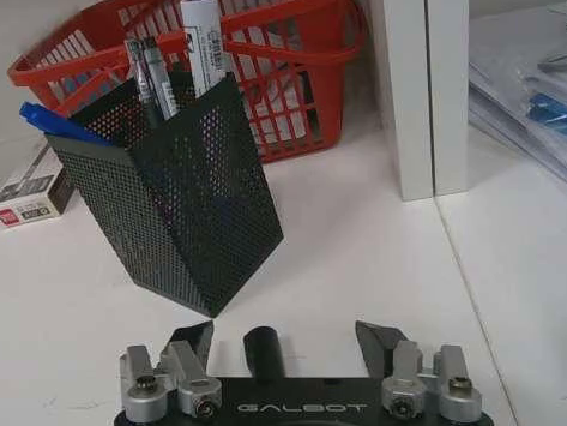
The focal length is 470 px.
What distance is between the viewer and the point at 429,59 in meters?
0.238

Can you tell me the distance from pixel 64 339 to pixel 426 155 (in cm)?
23.7

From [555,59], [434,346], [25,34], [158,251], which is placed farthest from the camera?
[25,34]

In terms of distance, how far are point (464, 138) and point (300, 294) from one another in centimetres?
12.6

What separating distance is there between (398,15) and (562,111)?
4.91 inches

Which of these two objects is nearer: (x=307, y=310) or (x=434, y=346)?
(x=434, y=346)

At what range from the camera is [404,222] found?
0.919ft

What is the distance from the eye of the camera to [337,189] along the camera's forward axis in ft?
1.053

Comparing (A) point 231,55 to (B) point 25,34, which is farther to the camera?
(B) point 25,34

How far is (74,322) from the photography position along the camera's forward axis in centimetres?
27.8

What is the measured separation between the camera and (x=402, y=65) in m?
0.240

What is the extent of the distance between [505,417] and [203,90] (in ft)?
0.624

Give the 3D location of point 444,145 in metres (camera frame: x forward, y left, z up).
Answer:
(0.269, -0.090, 0.038)

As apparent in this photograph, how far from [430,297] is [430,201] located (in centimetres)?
7.6

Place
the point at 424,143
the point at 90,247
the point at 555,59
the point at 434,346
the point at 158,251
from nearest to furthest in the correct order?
the point at 434,346, the point at 158,251, the point at 424,143, the point at 555,59, the point at 90,247

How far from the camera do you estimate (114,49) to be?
0.290 meters

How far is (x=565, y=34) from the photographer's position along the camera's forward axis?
1.169 feet

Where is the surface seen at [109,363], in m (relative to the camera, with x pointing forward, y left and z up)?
(0.247, 0.094, -0.081)

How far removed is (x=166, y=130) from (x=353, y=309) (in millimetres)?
127

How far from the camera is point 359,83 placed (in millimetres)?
432

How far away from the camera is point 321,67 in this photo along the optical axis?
0.310m

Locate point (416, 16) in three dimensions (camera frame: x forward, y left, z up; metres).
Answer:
(0.225, -0.062, 0.092)

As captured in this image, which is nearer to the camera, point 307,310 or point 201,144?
point 201,144
